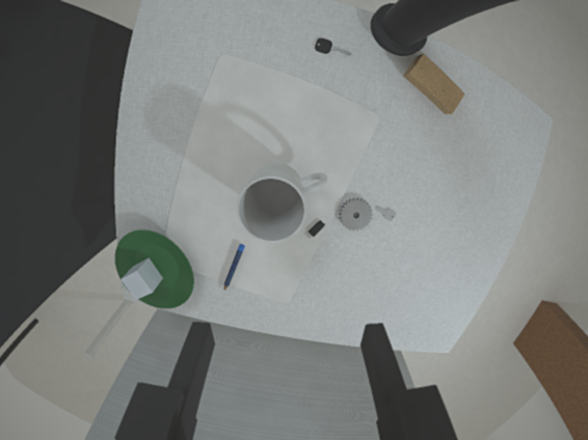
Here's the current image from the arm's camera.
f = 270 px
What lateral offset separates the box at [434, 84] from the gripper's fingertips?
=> 0.220 metres to the right.
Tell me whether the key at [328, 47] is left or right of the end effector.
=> Right, judging by the image.
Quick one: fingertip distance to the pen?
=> 0.344 metres away.
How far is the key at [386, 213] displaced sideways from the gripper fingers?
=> Probably 0.166 metres to the right.
